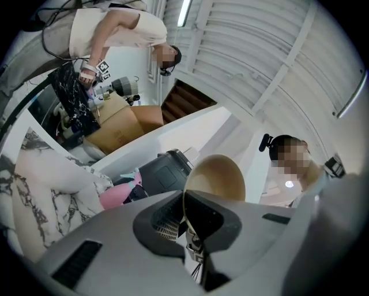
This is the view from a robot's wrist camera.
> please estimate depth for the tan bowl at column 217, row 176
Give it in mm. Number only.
139
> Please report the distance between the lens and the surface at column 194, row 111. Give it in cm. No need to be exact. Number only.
201
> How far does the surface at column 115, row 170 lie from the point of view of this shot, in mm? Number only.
669
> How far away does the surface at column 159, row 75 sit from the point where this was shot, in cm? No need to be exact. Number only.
224
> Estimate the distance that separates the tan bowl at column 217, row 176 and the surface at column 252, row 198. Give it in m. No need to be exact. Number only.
0.59
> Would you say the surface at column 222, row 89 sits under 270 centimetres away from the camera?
yes
